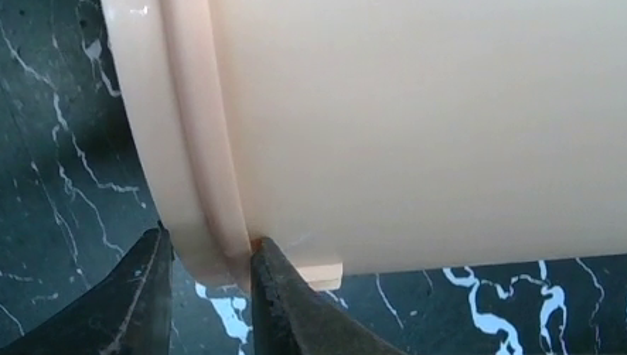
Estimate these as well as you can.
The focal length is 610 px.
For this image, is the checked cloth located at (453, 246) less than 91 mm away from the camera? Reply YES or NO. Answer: checked cloth not found
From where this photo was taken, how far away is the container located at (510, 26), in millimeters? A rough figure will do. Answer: 114 mm
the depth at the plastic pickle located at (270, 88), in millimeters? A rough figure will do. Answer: no plastic pickle in view
